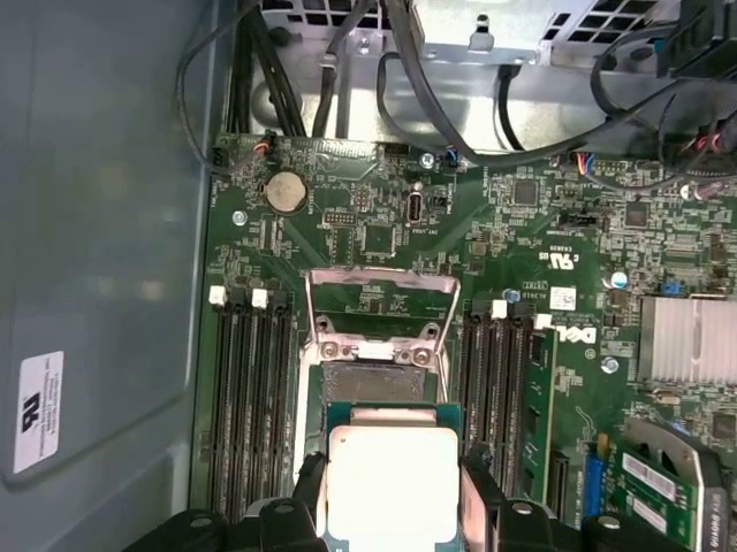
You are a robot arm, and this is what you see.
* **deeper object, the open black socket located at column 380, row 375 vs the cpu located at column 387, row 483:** open black socket
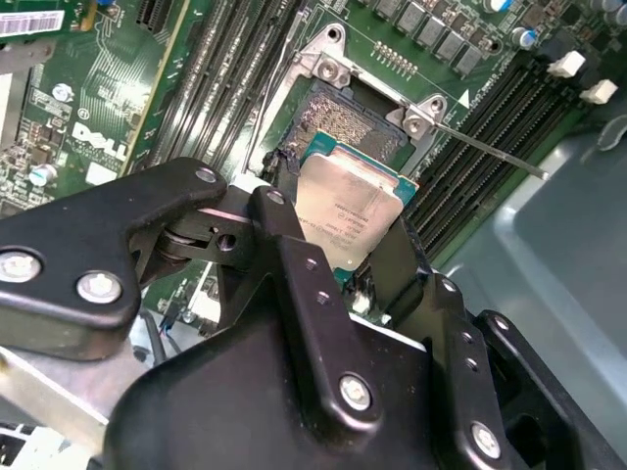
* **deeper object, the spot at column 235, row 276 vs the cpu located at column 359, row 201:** cpu located at column 359, row 201
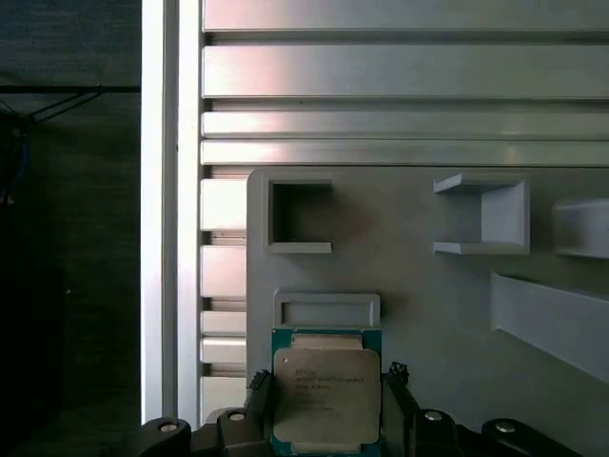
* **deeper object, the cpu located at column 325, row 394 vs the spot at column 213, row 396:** spot at column 213, row 396
